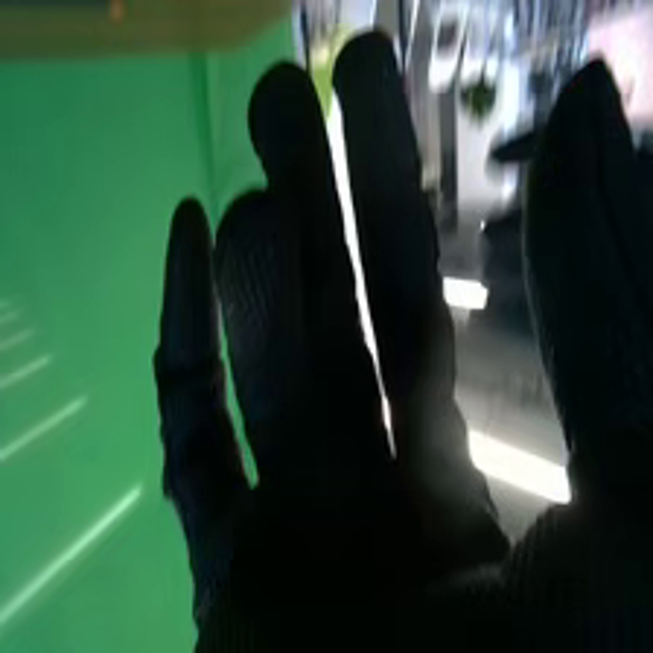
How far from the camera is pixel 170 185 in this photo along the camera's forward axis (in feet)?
2.779

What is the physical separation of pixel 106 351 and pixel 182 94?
0.408 m

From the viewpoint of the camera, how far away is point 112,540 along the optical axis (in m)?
0.783

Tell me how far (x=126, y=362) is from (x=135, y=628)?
391 millimetres

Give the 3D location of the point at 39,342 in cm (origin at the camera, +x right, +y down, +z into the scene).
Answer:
(-59.5, 2.2, 66.9)

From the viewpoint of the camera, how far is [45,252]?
0.669 m

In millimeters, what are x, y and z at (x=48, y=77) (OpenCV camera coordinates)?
(-570, -281, 661)

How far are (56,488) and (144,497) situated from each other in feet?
0.586

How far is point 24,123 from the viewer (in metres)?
0.638

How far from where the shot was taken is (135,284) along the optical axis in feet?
2.609

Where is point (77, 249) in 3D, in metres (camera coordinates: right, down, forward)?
(-0.547, -0.091, 0.707)

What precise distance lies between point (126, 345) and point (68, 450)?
0.169 m

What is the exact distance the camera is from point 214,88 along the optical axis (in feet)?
2.878

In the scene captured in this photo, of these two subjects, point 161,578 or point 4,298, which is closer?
point 4,298

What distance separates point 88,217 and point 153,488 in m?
0.400

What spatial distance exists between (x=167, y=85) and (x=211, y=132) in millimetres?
128

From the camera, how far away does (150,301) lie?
2.667 feet

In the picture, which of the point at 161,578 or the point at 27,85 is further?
the point at 161,578

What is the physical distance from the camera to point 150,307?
0.813 metres

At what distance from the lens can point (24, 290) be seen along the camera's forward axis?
651 millimetres
